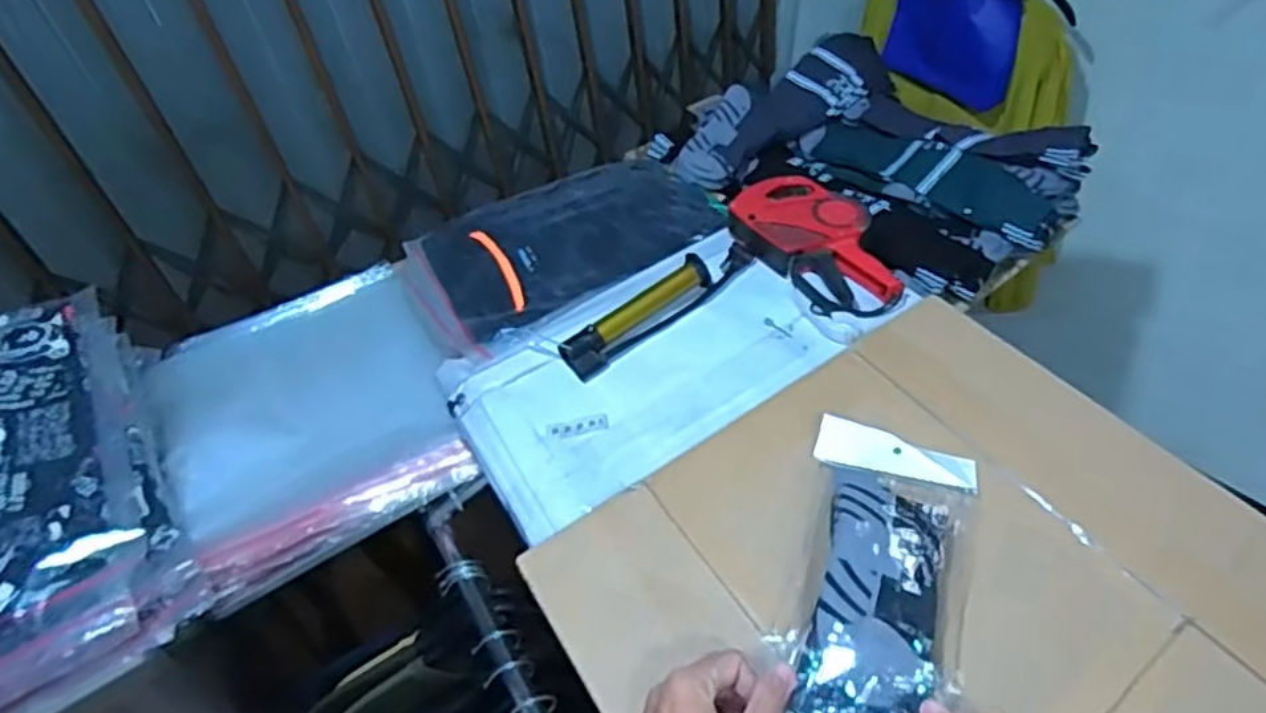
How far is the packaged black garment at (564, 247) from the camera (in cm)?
103.8
